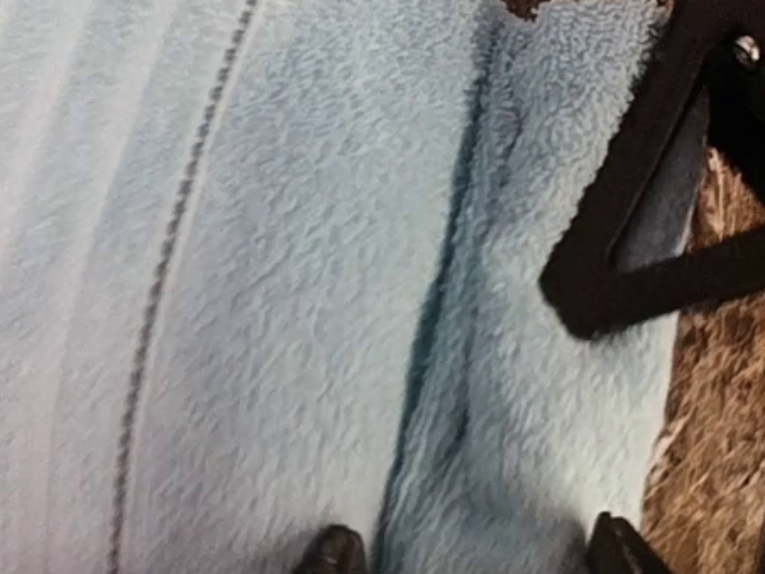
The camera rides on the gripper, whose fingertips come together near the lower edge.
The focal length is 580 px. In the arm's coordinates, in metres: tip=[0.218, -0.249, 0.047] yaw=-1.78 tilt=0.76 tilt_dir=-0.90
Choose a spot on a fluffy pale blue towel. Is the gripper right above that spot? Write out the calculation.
Fluffy pale blue towel: pixel (266, 166)
Going straight down, the gripper lands at: (456, 535)
Offset right in the picture ≈ -0.032 m
Offset up in the picture ≈ 0.070 m
Picture right, in the arm's axes = (cos(yaw), sin(yaw)) = (cos(-1.78), sin(-1.78)) = (-0.208, -0.978)
Picture up, in the arm's axes = (-sin(yaw), cos(yaw)) = (0.978, -0.208)
Move = offset right × picture right + offset up × picture up = -0.032 × (-0.208, -0.978) + 0.070 × (0.978, -0.208) = (0.075, 0.017) m
Target = tip + move = (0.218, -0.249) + (0.075, 0.017) = (0.293, -0.232) m
Length of the move = √(0.075² + 0.017²) = 0.077 m
Lined up (within 0.02 m)? 0.077 ≥ 0.02, so no
